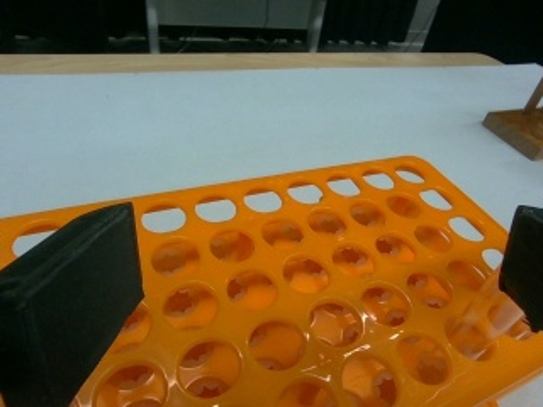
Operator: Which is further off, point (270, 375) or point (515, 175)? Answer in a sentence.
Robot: Depth comparison of point (270, 375) and point (515, 175): the farther is point (515, 175).
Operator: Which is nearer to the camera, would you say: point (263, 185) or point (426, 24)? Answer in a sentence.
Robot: Comparing point (263, 185) with point (426, 24), the nearer to the camera is point (263, 185).
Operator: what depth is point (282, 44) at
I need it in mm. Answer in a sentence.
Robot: From the lens, point (282, 44) is about 2190mm away.
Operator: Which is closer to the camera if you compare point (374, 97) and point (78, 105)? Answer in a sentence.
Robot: Checking point (374, 97) against point (78, 105), the one with less depth is point (78, 105).
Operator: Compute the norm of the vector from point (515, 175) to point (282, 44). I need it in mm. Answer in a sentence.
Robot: The segment joining point (515, 175) and point (282, 44) has a length of 2096mm.
